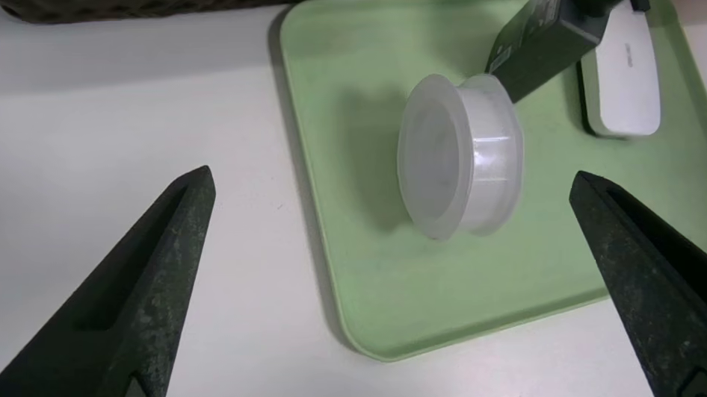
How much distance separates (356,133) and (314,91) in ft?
0.146

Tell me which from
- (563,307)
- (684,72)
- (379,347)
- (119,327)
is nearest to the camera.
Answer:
(119,327)

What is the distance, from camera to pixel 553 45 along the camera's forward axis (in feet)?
1.038

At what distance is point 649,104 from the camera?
0.396 m

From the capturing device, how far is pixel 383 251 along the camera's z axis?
34.2 cm

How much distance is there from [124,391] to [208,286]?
247 mm

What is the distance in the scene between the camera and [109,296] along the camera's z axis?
0.266 ft

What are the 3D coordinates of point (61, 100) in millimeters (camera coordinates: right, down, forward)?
(-193, -65, 316)

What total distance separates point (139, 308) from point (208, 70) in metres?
0.296

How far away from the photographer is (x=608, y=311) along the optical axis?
0.375m

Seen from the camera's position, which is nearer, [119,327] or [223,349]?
[119,327]

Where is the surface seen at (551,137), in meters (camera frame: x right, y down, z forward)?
(0.164, -0.051, 0.399)

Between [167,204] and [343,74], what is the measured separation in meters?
0.281

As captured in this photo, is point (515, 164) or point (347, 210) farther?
point (347, 210)

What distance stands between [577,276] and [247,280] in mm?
251

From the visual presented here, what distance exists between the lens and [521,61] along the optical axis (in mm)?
345

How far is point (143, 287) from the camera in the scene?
8.2 cm

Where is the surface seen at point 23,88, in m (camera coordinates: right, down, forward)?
(-0.215, -0.072, 0.312)

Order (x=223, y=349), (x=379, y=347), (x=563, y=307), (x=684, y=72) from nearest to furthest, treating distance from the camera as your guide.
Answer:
(x=223, y=349) → (x=379, y=347) → (x=563, y=307) → (x=684, y=72)

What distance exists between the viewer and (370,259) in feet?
1.112

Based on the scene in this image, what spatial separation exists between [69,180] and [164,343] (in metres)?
0.263

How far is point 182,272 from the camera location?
101mm

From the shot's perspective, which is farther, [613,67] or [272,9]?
[613,67]
